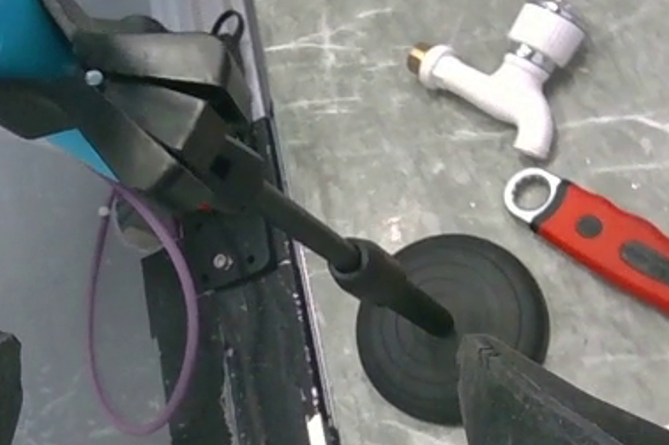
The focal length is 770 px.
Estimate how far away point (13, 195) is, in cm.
70.6
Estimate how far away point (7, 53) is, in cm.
18.1
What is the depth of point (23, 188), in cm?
69.9
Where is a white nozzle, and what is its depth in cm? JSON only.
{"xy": [507, 94], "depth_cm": 43.9}
